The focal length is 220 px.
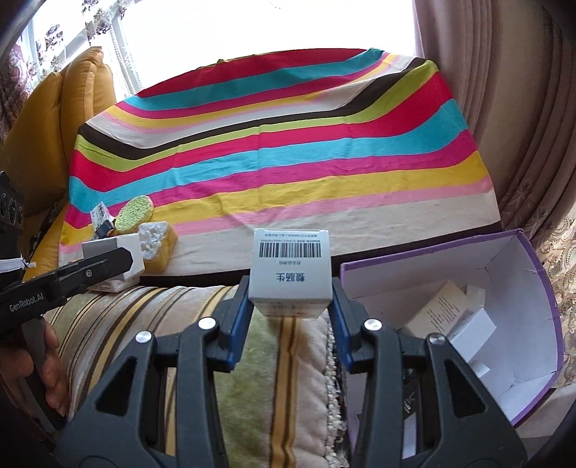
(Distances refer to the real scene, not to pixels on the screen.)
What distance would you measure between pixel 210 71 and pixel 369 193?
1.957 feet

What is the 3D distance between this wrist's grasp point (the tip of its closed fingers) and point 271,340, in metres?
0.047

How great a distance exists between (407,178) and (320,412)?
0.307 metres

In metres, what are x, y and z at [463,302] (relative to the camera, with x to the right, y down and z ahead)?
(0.225, 0.102, 0.212)

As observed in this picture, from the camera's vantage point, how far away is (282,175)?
31.9cm

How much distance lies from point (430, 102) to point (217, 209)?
0.425 m

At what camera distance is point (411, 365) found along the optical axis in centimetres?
6.1

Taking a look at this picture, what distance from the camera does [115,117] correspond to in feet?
1.412

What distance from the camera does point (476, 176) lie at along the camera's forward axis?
266mm

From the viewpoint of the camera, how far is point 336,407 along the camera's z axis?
116mm

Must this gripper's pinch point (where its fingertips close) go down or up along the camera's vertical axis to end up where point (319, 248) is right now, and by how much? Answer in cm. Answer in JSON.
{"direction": "up", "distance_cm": 2.4}

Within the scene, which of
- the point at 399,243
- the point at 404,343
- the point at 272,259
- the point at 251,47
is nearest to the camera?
the point at 404,343

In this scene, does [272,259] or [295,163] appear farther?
[295,163]

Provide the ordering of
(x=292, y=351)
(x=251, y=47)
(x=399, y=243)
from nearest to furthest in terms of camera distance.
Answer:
(x=292, y=351), (x=399, y=243), (x=251, y=47)

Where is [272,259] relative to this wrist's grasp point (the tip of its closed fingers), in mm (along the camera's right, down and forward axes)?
(-10, -20, -26)

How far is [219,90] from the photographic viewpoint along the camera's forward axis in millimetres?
555

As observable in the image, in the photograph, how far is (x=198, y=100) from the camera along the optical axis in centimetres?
56.3

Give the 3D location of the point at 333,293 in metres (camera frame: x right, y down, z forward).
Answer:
(0.020, 0.034, 0.103)

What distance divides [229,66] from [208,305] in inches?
25.67

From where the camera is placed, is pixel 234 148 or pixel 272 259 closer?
pixel 272 259

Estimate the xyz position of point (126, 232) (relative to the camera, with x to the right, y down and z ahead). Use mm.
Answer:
(-254, 13, 272)

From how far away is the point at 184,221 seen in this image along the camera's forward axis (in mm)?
284

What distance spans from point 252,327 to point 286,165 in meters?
0.254

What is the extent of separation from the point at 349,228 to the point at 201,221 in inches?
7.50

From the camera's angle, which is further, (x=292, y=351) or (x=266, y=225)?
(x=266, y=225)

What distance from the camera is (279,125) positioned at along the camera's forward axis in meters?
0.439

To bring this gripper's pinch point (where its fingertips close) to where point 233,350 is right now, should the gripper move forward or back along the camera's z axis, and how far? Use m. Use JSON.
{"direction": "back", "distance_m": 0.059}
